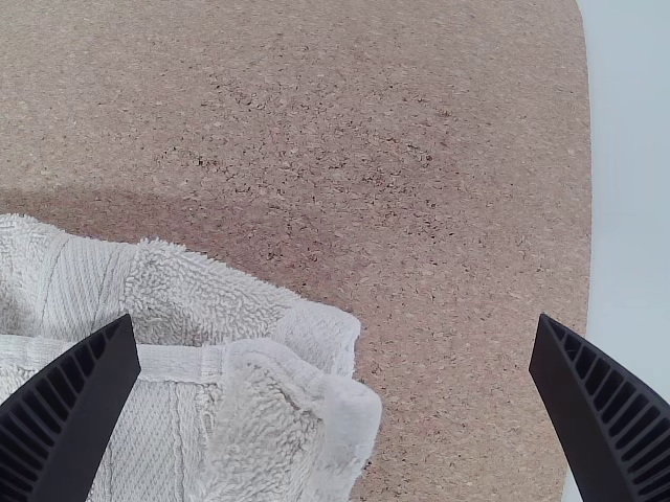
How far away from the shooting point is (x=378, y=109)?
17.5 centimetres

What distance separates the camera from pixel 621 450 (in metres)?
0.089

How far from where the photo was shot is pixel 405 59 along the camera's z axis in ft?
0.590

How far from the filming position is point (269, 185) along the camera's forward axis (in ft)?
0.545

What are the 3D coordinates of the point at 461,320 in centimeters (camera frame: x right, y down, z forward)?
(3.5, 1.7, 16.7)

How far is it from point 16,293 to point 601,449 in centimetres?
15.1

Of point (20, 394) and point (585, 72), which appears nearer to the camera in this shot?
point (20, 394)

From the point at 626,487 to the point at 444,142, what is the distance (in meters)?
0.123

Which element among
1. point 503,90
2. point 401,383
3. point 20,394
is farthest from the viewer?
point 503,90

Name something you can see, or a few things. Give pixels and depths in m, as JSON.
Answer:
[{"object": "cork mat", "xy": [420, 157], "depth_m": 0.174}]

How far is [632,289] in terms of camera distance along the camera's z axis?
7.13 inches

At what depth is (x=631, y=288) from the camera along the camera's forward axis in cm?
18.1

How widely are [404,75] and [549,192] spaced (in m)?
0.061

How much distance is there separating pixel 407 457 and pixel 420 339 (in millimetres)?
35

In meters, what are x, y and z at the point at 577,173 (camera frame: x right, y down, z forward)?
(0.081, -0.031, 0.182)

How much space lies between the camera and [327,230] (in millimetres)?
166

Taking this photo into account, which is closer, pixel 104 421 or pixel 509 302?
pixel 104 421

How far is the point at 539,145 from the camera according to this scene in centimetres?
18.2
